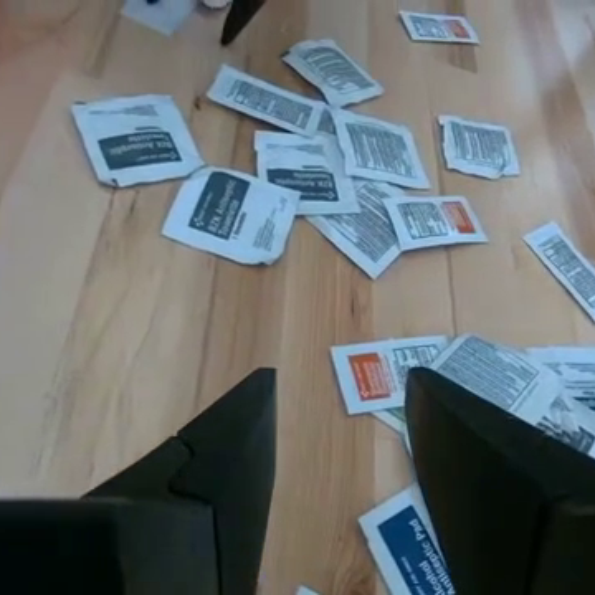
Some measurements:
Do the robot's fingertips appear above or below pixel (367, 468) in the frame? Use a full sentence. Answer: In the frame, the robot's fingertips are above pixel (367, 468).
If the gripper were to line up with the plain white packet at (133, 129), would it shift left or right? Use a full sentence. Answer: To grasp the plain white packet at (133, 129), the jaws have to slide left.
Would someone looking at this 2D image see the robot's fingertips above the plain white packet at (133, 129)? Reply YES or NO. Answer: NO.
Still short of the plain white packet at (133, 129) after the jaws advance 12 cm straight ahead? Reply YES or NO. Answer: YES
